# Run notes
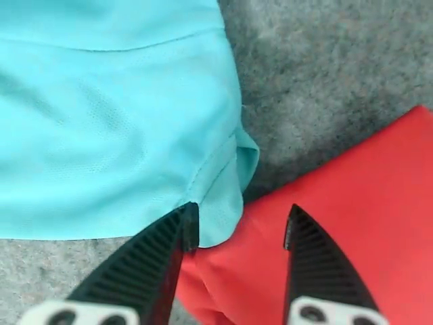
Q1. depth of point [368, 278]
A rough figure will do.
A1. 150 millimeters

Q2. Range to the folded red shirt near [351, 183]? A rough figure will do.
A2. 147 millimeters

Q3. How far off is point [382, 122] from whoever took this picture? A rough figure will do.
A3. 168 millimeters

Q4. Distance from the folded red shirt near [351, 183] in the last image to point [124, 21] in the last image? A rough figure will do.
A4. 130 millimeters

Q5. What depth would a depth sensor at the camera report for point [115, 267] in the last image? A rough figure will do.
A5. 90 millimeters

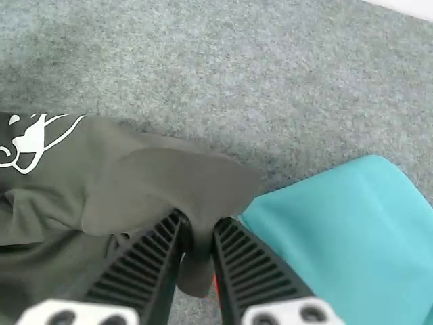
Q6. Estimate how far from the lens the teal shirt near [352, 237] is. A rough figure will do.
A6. 235 millimeters

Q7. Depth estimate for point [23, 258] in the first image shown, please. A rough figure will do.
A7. 213 millimeters

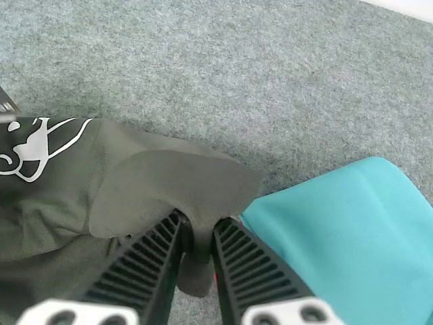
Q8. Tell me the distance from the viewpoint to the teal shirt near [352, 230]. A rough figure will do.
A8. 237 millimeters

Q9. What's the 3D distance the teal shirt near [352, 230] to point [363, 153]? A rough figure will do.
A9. 125 millimeters

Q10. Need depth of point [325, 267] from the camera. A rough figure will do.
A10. 225 millimeters

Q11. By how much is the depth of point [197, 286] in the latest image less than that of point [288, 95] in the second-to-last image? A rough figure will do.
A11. 191 millimeters

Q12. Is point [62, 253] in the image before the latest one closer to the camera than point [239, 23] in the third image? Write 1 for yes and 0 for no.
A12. 1

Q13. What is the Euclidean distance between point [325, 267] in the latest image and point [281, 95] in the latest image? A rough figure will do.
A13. 185 millimeters

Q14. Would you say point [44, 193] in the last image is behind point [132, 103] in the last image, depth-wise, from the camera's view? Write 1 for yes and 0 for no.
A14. 0

